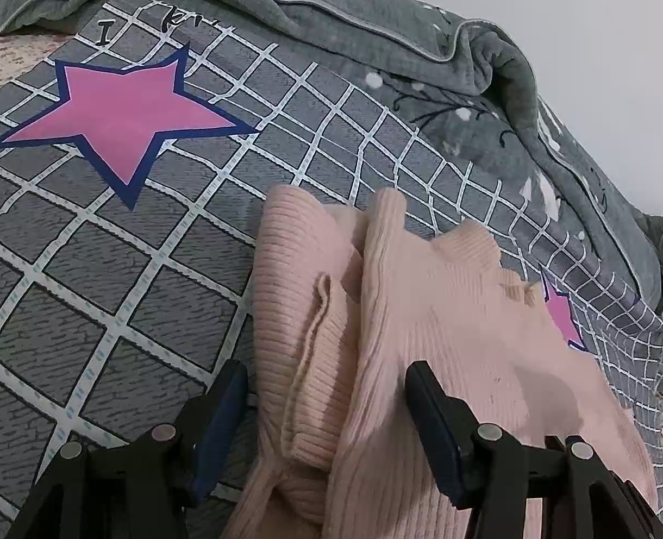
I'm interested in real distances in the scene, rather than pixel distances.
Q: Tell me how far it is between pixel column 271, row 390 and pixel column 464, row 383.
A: Roughly 8.2 cm
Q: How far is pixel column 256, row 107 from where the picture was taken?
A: Roughly 25.2 cm
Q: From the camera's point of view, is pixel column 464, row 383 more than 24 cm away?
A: No
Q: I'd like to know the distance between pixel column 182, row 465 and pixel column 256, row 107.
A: Roughly 26.3 cm
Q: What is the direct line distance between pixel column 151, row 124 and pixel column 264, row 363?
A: Roughly 17.1 cm
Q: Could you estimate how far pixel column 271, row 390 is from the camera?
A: Roughly 10.0 cm
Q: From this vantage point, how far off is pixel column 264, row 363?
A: Roughly 10.6 cm
